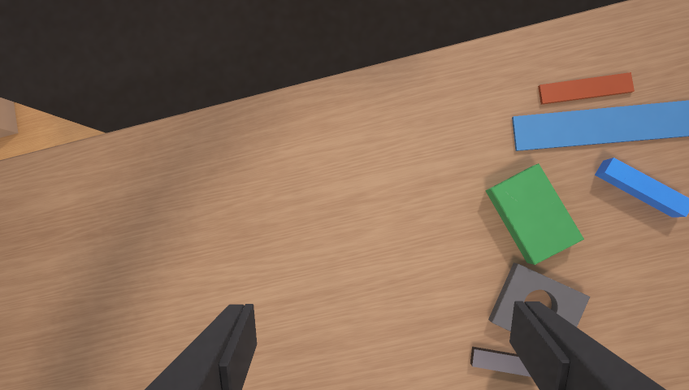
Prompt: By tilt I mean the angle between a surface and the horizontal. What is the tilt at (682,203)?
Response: 0°

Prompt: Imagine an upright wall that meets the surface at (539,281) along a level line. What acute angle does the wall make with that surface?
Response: 90°

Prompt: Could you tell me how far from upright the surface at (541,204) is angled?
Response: 90°

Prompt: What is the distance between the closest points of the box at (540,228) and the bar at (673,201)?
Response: 1.8 inches

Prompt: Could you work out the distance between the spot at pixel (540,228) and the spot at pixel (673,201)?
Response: 4.5 inches

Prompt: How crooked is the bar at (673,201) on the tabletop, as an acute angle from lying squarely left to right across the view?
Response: 31°

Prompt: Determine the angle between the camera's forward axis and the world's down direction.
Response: 7°

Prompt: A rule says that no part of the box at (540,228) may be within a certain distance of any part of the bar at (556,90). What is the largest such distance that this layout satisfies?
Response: 2.4 inches

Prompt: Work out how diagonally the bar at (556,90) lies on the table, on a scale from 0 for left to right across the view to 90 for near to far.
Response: 6°

